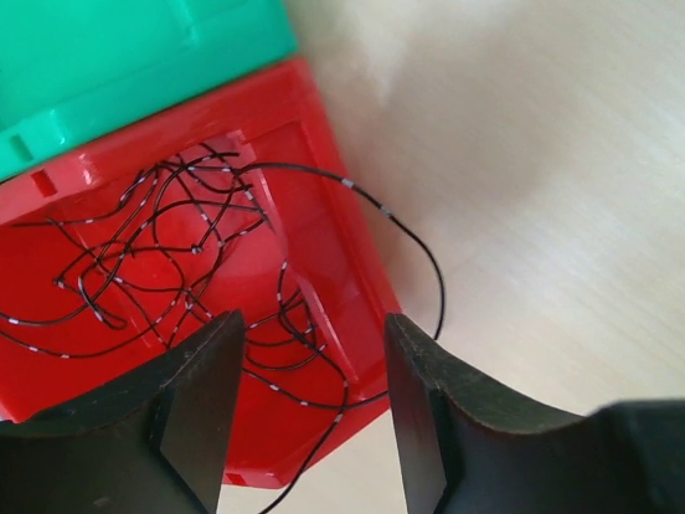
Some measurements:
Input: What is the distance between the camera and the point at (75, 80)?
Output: ~20.2 cm
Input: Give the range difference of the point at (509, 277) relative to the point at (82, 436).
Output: ~12.5 cm
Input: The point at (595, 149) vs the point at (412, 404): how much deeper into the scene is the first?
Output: ~5.3 cm
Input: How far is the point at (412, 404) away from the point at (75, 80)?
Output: ~19.5 cm
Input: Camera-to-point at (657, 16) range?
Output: ~12.8 cm
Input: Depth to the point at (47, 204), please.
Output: ~13.1 cm
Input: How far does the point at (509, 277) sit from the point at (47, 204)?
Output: ~15.2 cm
